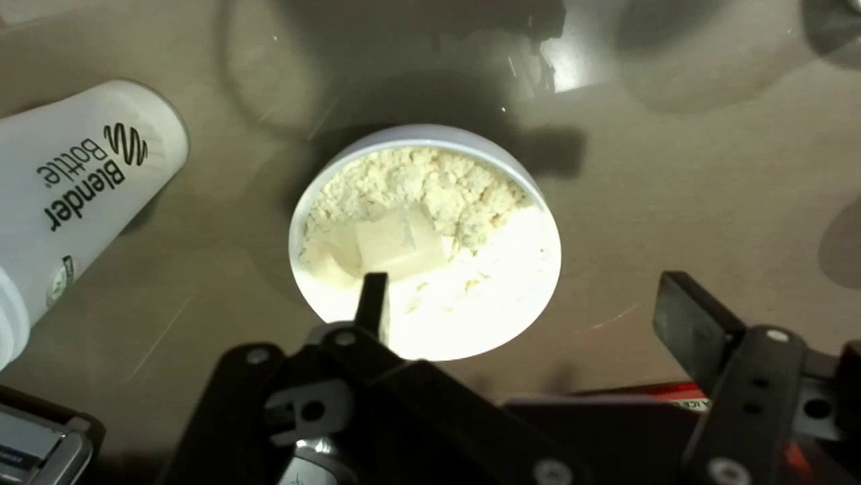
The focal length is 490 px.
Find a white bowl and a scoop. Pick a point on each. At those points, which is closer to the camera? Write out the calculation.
White bowl: at (449, 347), depth ≈ 33.7 cm
Scoop: at (399, 241), depth ≈ 29.0 cm
Comparison: 29.0 < 33.7
Closer: scoop
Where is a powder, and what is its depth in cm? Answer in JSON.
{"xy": [476, 204], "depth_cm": 28.4}
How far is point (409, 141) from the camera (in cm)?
25.7
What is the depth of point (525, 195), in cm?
28.3
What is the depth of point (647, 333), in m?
0.41
